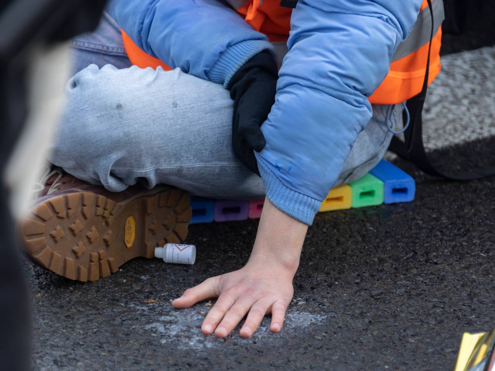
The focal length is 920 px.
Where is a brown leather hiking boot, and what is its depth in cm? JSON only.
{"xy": [100, 225], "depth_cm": 141.3}
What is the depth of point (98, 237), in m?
1.41
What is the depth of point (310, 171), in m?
1.36
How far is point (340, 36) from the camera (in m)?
1.35
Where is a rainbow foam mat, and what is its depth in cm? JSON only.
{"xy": [336, 199], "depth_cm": 169.9}
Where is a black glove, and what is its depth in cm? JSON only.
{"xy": [252, 106], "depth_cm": 141.4}
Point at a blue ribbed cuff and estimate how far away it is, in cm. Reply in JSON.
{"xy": [287, 196], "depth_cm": 136.0}
